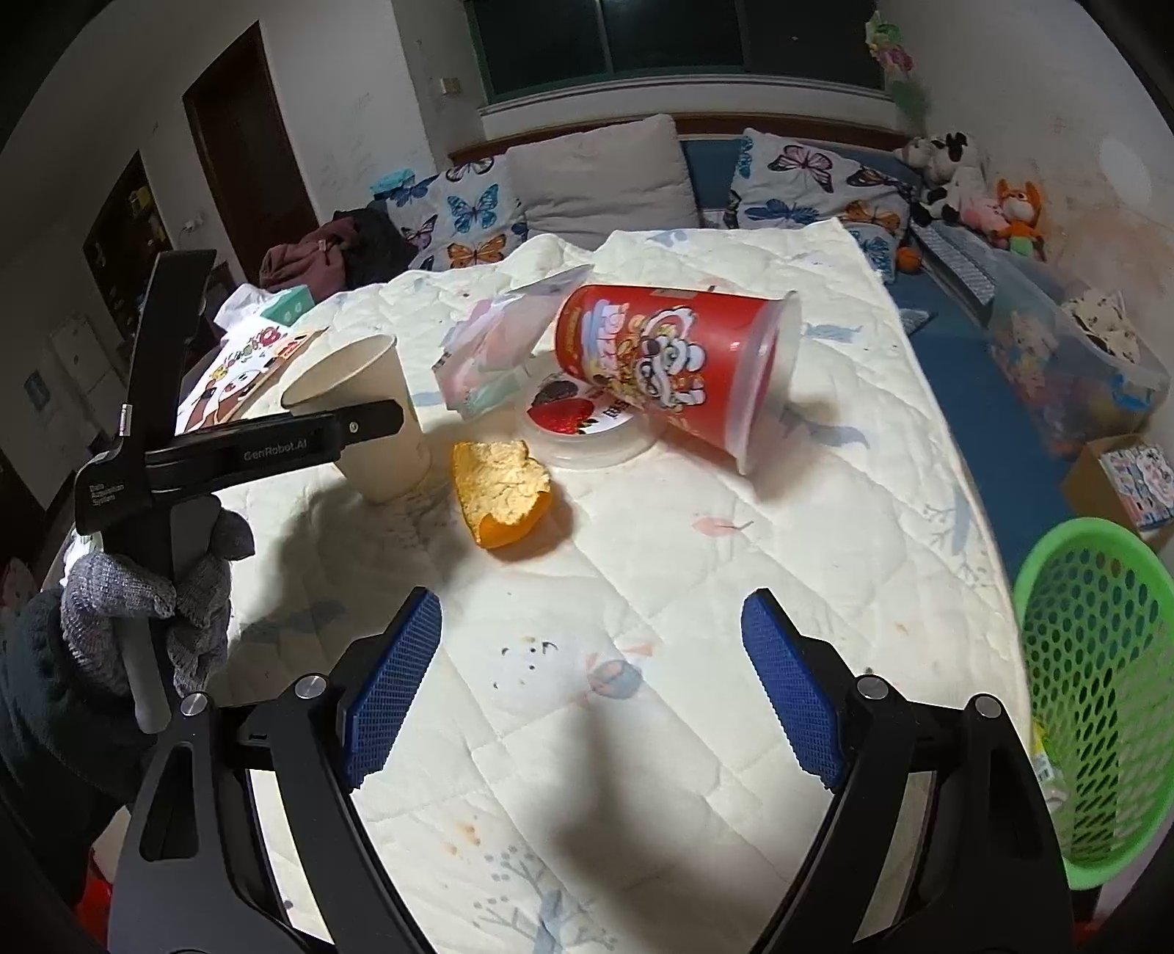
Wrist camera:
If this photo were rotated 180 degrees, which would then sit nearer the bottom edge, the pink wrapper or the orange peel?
the pink wrapper
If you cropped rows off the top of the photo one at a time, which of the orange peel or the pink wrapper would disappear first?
the pink wrapper
